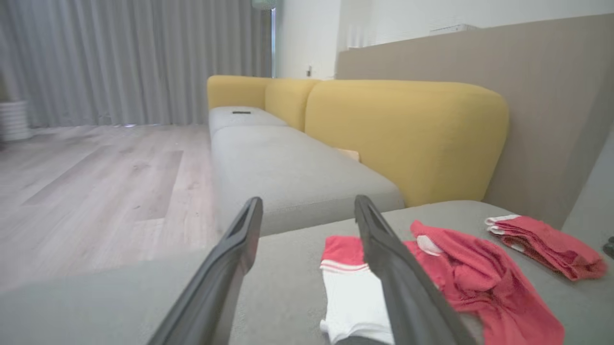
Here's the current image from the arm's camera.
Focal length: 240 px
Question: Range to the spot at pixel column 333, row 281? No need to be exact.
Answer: about 32 cm

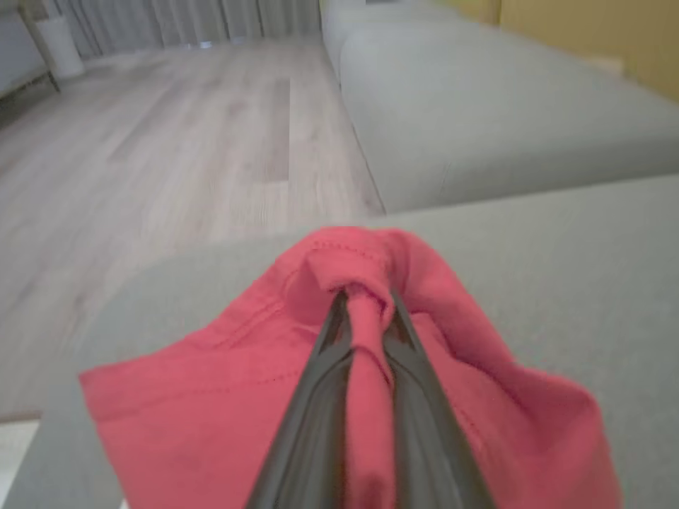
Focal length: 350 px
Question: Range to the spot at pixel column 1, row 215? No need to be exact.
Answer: about 119 cm

